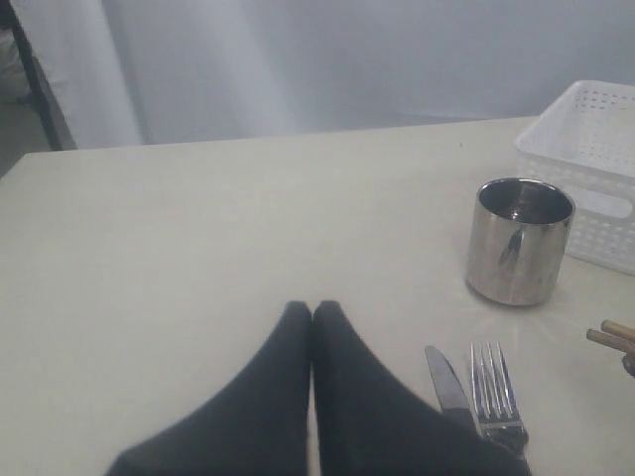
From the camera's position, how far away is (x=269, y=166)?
0.62 meters

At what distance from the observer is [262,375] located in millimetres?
80

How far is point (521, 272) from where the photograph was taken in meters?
0.36

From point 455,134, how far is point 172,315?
46.1 centimetres

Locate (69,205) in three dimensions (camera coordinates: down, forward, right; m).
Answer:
(-0.012, 0.558, -0.278)

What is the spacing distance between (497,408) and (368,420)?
0.28 metres

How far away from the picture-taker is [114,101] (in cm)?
76.7

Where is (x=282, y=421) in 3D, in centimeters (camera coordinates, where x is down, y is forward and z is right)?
(2.7, 6.5, -0.4)

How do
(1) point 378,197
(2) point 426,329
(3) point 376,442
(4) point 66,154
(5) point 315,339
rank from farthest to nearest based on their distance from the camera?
(4) point 66,154
(1) point 378,197
(2) point 426,329
(5) point 315,339
(3) point 376,442

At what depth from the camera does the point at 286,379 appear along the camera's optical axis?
0.08 metres

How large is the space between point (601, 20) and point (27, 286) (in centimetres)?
80.8

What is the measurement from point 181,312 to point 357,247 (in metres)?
0.17

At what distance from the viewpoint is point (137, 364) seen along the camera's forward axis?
36.0 centimetres

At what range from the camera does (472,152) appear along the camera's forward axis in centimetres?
62.7

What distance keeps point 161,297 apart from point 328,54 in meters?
0.50

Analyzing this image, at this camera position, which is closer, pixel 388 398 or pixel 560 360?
pixel 388 398

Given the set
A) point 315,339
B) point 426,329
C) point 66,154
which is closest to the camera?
point 315,339

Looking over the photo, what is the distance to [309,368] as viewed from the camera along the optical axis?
9.2 centimetres

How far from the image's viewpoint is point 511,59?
76.1cm

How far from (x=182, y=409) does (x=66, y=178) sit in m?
0.41

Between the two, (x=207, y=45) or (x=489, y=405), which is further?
(x=207, y=45)

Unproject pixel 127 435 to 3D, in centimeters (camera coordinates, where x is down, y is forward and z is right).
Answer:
(13.9, 31.2, -11.9)

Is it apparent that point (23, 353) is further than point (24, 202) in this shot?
No
